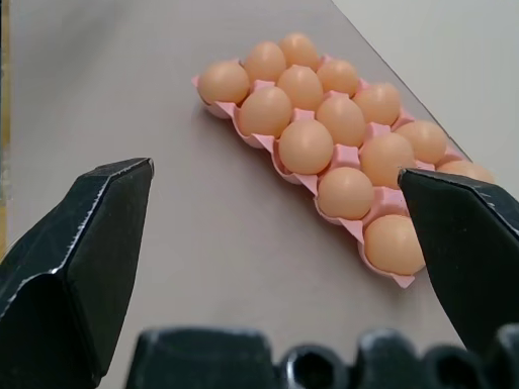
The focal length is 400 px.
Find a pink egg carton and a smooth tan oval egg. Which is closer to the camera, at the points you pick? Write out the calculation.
Pink egg carton: at (387, 199), depth ≈ 27.8 cm
Smooth tan oval egg: at (392, 247), depth ≈ 24.4 cm
Compare the depths: 24.4 < 27.8
Answer: smooth tan oval egg
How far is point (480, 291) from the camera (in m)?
0.072
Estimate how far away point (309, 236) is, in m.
0.281
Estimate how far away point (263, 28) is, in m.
0.456
